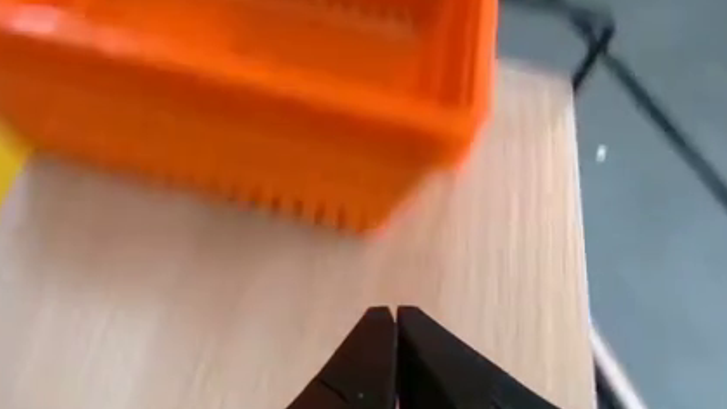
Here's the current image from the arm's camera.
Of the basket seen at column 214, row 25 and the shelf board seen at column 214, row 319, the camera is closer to the shelf board.
